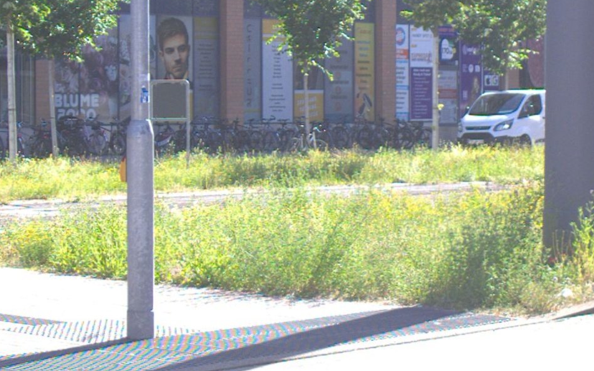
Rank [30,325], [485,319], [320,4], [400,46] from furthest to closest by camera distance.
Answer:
[400,46] → [320,4] → [485,319] → [30,325]

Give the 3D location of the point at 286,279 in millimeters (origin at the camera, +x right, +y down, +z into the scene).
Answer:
(-76, 670, 15387)

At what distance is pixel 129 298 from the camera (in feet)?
48.7

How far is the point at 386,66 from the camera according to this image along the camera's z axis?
7443cm

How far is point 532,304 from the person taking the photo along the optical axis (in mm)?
14438

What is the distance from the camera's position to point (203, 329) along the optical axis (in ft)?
42.9

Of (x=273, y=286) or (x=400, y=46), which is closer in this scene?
(x=273, y=286)

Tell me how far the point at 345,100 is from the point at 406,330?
59918 millimetres

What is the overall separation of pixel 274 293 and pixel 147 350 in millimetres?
3501

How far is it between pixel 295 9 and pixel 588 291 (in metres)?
43.4

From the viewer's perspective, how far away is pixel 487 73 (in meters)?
79.0

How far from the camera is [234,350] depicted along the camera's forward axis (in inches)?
478

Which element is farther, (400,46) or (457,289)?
(400,46)

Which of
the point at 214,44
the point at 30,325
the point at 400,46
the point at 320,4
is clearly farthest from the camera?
the point at 400,46

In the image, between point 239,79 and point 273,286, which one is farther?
point 239,79

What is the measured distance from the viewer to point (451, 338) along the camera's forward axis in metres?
13.0

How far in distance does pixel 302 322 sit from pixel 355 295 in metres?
1.70

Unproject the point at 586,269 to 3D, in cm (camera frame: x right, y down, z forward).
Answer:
(207, 60, 1544)

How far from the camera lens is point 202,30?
223 ft

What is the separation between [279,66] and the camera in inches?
2789

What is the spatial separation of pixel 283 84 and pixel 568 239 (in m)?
54.7

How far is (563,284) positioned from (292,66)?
184ft

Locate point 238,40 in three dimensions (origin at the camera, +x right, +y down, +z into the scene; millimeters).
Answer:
(-1905, -4696, 69361)
